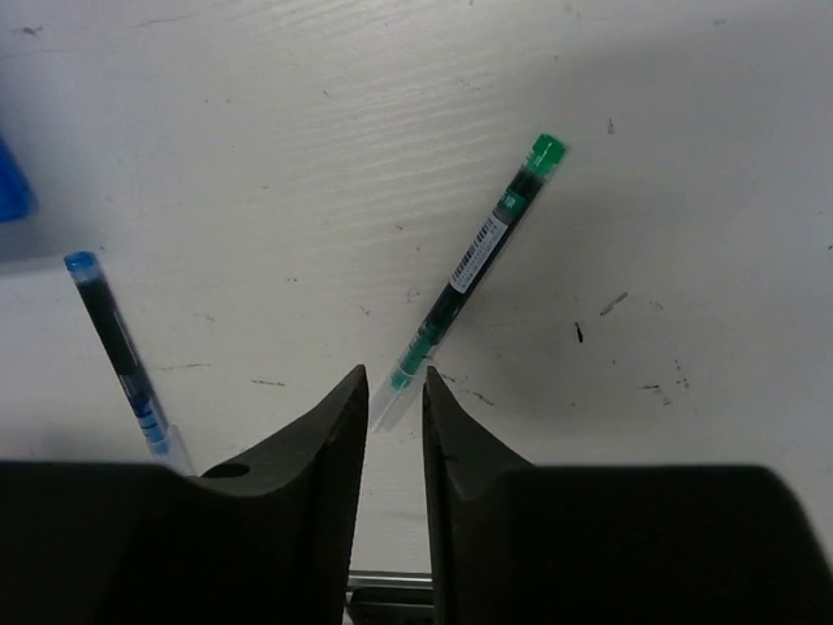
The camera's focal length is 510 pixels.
Could you estimate how far the green pen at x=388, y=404 is from the fingertips of the gripper? No need to be exact. Reply in plain English. I'd put it at 8cm.
